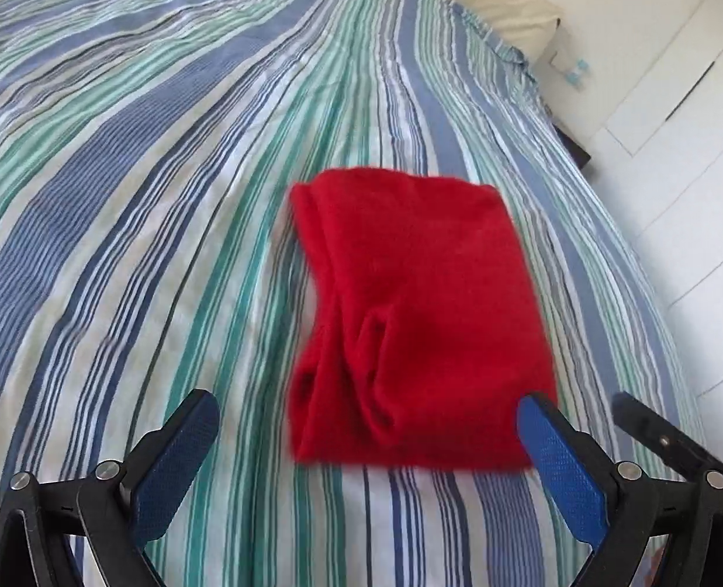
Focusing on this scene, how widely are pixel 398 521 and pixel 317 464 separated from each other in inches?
2.06

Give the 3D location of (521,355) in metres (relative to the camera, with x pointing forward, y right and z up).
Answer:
(0.209, 0.100, -0.039)

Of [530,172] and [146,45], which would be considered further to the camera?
[530,172]

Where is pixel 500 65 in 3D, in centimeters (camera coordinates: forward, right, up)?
(110.2, 52.5, 86.7)

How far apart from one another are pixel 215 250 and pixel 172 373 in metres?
0.080

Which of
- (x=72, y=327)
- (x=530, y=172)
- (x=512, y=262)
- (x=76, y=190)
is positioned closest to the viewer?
(x=72, y=327)

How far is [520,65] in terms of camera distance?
4.001 feet

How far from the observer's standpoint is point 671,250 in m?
1.114

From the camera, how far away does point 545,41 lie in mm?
1184

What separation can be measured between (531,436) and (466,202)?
0.828 ft

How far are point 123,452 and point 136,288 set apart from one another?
0.280ft

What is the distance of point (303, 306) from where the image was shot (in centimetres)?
20.9

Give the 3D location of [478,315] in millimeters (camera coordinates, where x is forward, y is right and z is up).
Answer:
(221, 74, -14)

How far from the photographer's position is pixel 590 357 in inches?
12.65

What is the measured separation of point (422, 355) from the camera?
19.3 centimetres

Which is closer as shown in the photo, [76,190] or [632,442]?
[76,190]

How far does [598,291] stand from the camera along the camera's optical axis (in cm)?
41.8

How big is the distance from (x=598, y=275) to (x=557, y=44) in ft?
5.355

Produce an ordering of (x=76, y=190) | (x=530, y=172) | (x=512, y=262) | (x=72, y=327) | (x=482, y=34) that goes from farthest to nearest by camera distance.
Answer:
1. (x=482, y=34)
2. (x=530, y=172)
3. (x=512, y=262)
4. (x=76, y=190)
5. (x=72, y=327)

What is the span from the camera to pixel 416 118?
1.512ft

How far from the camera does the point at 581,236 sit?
51.1 centimetres

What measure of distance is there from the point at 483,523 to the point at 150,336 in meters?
0.209

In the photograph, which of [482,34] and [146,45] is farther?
[482,34]
